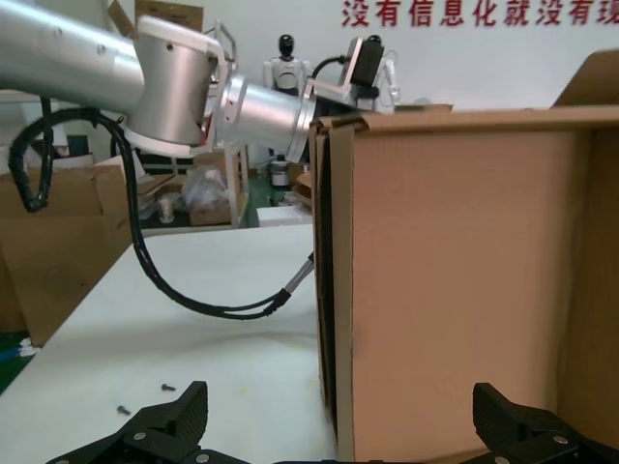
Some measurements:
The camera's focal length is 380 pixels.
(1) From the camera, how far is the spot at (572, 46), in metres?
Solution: 4.129 metres
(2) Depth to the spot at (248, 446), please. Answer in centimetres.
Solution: 30.7 centimetres
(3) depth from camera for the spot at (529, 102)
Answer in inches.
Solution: 167.4 inches
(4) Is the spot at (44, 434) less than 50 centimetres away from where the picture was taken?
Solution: Yes
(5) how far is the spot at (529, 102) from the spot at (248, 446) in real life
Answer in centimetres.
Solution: 496.9 centimetres
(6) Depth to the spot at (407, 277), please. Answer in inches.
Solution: 9.3 inches
